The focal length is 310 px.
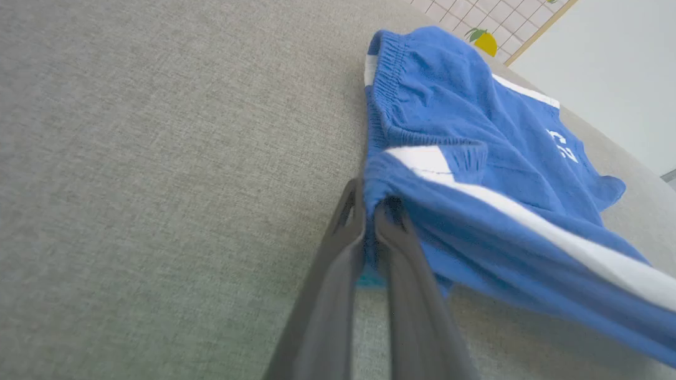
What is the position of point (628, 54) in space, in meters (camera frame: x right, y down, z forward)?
(1.001, -0.463, 0.917)

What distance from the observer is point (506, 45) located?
81.8 cm

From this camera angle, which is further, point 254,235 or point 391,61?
point 391,61

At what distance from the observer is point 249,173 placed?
0.15 m

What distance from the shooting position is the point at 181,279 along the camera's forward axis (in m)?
0.12

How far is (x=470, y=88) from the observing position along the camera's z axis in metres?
0.23

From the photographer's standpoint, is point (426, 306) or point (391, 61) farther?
point (391, 61)

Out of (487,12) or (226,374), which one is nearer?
(226,374)

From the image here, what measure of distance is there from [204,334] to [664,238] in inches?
20.20

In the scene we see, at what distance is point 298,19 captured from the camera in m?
0.22

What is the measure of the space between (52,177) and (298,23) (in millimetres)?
173

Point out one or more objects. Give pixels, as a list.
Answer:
- garment (472, 140)

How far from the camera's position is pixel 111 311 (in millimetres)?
111

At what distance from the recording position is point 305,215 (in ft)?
0.50

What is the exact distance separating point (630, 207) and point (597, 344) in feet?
0.79

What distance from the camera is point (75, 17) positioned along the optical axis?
0.492 ft

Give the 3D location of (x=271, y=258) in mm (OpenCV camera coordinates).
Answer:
(-29, 30, 138)

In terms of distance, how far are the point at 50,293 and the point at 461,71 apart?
257 mm
